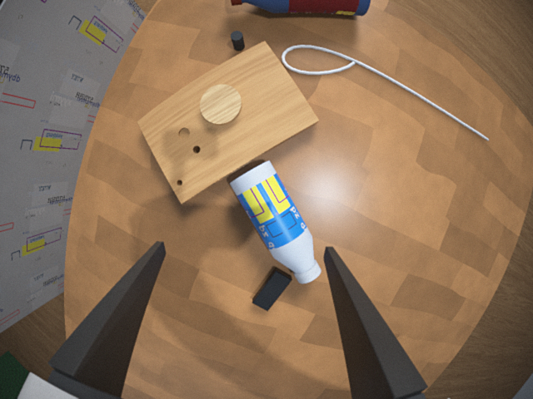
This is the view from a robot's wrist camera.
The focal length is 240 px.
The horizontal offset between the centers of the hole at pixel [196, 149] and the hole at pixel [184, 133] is 0.025 m.
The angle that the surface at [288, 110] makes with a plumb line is 90°.
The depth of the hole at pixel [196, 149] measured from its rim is 0.012 m.
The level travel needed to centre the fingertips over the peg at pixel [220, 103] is 0.124 m.
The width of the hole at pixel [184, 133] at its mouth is 0.014 m.
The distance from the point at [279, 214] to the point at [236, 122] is 0.111 m.
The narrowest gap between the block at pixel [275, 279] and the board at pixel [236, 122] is 0.125 m.
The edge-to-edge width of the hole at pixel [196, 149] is 0.009 m.
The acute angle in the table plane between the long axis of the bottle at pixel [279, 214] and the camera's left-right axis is 60°.
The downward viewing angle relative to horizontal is 83°.
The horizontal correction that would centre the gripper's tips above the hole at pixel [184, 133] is 0.121 m.
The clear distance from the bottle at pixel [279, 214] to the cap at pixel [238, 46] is 0.148 m.
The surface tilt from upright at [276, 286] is 90°.
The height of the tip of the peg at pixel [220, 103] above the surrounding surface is 0.007 m.
